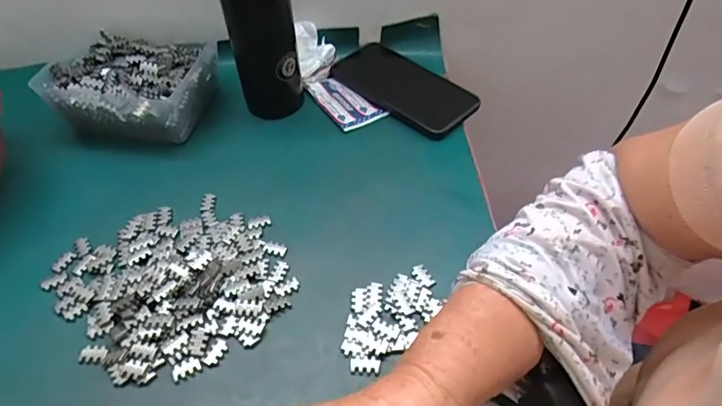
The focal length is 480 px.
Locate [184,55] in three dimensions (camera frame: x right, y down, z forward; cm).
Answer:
(-19.7, -16.5, 54.3)

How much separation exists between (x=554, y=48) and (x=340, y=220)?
0.34m

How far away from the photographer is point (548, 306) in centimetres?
26.3

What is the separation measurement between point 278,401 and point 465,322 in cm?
15.2

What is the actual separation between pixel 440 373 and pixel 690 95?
615 mm

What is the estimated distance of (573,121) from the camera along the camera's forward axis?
687mm

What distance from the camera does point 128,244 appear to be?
1.373ft

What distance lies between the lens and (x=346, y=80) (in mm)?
547

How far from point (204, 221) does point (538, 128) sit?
500 mm

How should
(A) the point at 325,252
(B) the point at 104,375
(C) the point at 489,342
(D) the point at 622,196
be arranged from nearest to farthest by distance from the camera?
(C) the point at 489,342
(D) the point at 622,196
(B) the point at 104,375
(A) the point at 325,252

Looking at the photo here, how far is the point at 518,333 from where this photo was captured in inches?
10.27

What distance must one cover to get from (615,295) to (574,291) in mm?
32

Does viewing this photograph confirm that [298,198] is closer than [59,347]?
No

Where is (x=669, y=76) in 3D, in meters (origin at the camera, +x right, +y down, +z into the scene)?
(0.391, -0.161, 0.614)

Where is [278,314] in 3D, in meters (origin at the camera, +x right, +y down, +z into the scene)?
(-0.063, 0.085, 0.371)

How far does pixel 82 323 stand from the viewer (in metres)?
0.37

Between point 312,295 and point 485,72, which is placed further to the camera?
point 485,72

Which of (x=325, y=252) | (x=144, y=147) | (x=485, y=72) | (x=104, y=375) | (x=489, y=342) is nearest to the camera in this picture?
(x=489, y=342)

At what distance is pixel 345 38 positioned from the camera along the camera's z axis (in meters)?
0.58

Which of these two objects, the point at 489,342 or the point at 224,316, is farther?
the point at 224,316

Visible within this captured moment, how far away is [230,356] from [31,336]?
0.520ft

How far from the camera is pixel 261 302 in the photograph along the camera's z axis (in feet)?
1.22

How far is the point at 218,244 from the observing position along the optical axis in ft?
1.35
